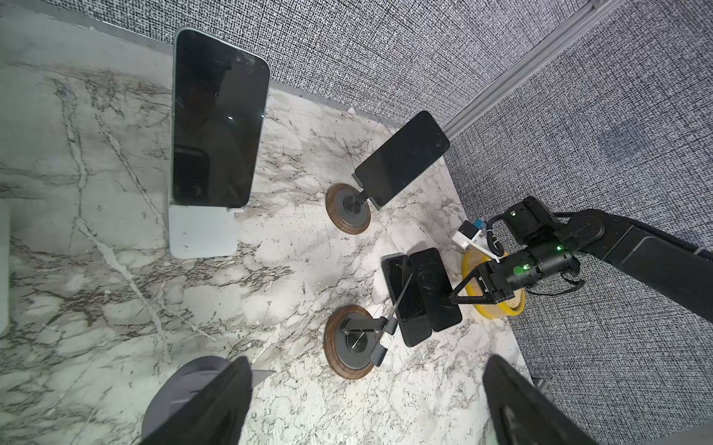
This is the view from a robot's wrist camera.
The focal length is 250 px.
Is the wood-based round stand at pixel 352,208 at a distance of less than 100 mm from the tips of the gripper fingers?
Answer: nope
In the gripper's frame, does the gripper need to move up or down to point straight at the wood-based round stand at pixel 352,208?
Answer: down
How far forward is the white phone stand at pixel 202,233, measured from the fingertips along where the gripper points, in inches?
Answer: 7.5 in
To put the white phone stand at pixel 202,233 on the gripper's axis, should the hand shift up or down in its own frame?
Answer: down
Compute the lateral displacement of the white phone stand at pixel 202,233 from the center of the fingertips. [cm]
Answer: left by 18.6 cm
